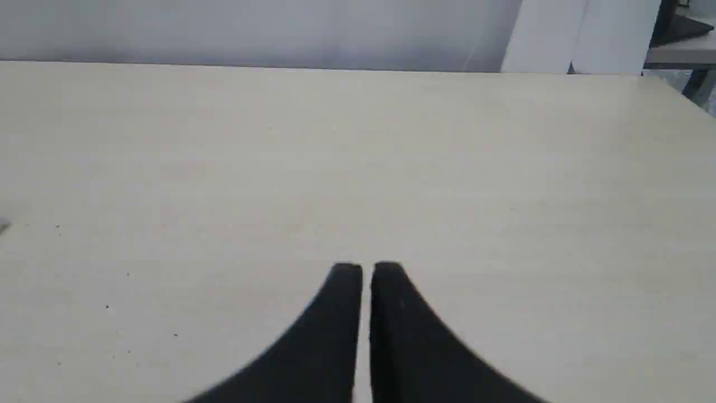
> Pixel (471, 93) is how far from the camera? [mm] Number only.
635
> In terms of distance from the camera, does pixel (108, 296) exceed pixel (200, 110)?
no
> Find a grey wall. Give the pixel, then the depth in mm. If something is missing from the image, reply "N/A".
(251, 27), 656 mm
